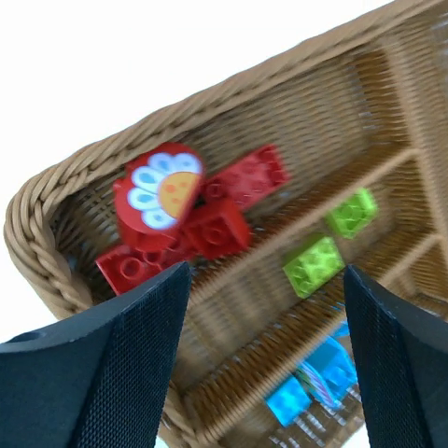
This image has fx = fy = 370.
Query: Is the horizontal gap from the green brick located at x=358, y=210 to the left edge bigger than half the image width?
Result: Yes
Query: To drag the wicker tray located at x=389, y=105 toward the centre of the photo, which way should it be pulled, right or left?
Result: Left
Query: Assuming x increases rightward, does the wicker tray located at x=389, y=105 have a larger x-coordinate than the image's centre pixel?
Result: Yes
